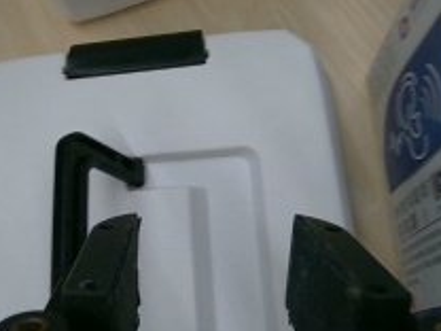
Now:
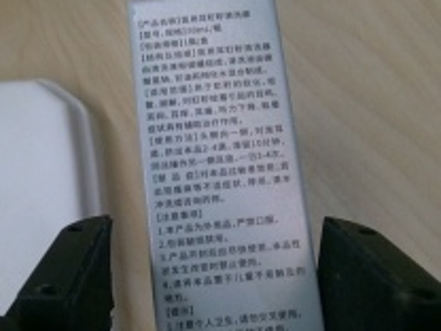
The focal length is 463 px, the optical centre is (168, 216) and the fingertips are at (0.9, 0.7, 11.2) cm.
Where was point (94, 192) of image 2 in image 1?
[334, 115]
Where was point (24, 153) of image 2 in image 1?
[281, 82]
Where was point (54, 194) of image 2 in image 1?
[307, 112]
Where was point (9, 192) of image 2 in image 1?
[271, 110]
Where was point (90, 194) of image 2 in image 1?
[333, 116]
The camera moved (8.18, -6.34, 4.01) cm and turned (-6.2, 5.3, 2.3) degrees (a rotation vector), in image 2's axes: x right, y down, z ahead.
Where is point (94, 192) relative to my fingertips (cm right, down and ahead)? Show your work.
In image 1: (334, 115)
Lens distortion: small
Corrected for the turn = (334, 115) rotated by (6.2, -5.3, -2.3) degrees = (286, 59)
Shift in x = 286 - 94 = 192 px
Pixels from centre = 286 - 168 = 118 px
Depth = (focal length × move right - pixels from centre × move ahead) / shift = (463 × 8.18 - 118 × 4.01) / 192 = (3787.34 - 473.18) / 192 = 3314.16 / 192 = 17.3 cm
Right of the camera = (x - centre x) × depth / focal length = (94 - 168) × 17.3 / 463 = -2.8 cm
Down from the camera = (y - centre y) × depth / focal length = (192 - 216) × 17.3 / 463 = -0.9 cm
Offset = (right, down, depth) - fingertips = (-2.8, -0.9, 17.3) - (0.9, 0.7, 11.2) = (-3.7, -1.6, 6.1) cm
Between the fingers? no
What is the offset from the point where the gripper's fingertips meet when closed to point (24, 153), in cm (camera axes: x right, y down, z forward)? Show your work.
In image 1: (281, 82)
Lens distortion: small
Corrected for the turn = (281, 82) rotated by (6.2, -5.3, -2.3) degrees = (233, 25)
Shift in x = 233 - 24 = 209 px
Pixels from centre = 233 - 168 = 65 px
Depth = (focal length × move right - pixels from centre × move ahead) / shift = (463 × 8.18 - 65 × 4.01) / 209 = (3787.34 - 260.65) / 209 = 3526.69 / 209 = 16.9 cm
Right of the camera = (x - centre x) × depth / focal length = (24 - 168) × 16.9 / 463 = -5.3 cm
Down from the camera = (y - centre y) × depth / focal length = (153 - 216) × 16.9 / 463 = -2.3 cm
Offset = (right, down, depth) - fingertips = (-5.3, -2.3, 16.9) - (0.9, 0.7, 11.2) = (-6.2, -3.0, 5.7) cm
Between the fingers? no
